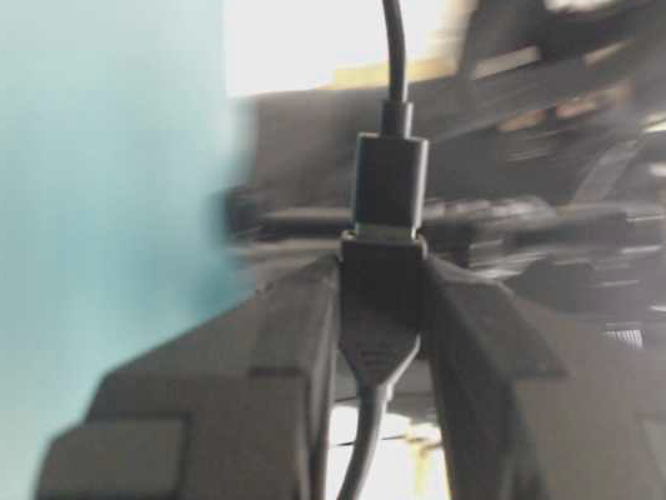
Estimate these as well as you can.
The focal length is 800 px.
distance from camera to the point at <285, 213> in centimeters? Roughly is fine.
57 centimetres

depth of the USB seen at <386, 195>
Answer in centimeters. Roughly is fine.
16 centimetres

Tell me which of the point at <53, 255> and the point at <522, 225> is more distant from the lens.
the point at <522, 225>

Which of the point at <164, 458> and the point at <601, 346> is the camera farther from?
the point at <601, 346>

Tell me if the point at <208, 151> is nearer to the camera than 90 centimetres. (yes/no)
yes

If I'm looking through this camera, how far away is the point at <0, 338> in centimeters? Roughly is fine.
31 centimetres

